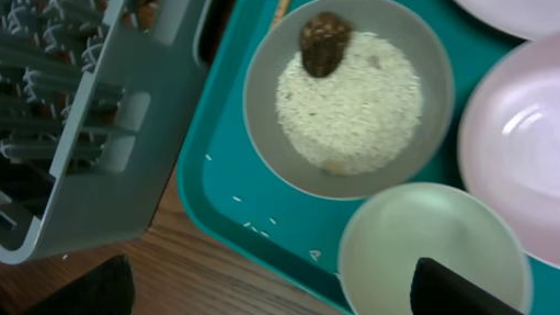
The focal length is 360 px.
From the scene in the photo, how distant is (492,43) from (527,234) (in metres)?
0.116

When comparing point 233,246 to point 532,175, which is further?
point 233,246

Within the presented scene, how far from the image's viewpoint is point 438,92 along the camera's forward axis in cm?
20.1

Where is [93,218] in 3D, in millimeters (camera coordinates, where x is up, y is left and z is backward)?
(-43, 131, -247)

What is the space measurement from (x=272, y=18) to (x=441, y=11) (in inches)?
4.61

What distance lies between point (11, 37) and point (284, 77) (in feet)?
0.963

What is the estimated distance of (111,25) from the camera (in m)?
0.194

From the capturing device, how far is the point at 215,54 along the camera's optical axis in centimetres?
28.5

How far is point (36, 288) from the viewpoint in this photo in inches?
13.96

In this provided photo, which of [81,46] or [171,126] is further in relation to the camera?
[81,46]

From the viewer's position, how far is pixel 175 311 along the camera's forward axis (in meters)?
0.301

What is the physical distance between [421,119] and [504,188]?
2.39 inches

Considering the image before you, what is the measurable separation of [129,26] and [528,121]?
240mm

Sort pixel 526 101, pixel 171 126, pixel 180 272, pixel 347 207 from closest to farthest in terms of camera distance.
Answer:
pixel 526 101, pixel 347 207, pixel 171 126, pixel 180 272

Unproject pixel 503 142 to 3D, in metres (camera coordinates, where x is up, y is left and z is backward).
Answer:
(0.009, -0.131, -0.210)

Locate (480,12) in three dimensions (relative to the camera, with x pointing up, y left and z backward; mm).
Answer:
(86, -119, -210)

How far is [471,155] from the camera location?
19.1 centimetres

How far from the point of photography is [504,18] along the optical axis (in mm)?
208

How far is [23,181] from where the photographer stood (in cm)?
30.3

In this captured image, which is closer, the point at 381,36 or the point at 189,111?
the point at 381,36

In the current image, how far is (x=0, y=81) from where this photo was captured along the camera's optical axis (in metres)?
0.346

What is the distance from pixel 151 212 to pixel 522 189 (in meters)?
0.268

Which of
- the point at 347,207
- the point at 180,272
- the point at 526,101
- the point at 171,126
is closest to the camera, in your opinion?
the point at 526,101
